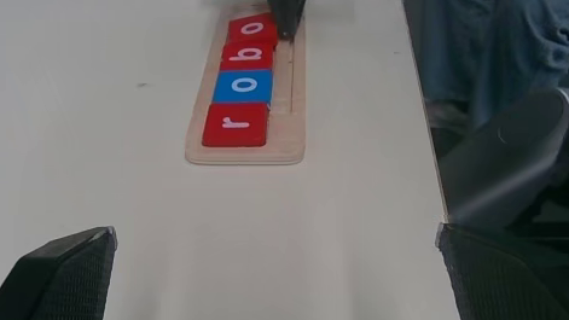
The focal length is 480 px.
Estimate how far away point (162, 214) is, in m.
0.202
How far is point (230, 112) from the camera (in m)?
0.239
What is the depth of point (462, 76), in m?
0.985
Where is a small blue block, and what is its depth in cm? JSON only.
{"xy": [236, 86], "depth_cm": 25.7}
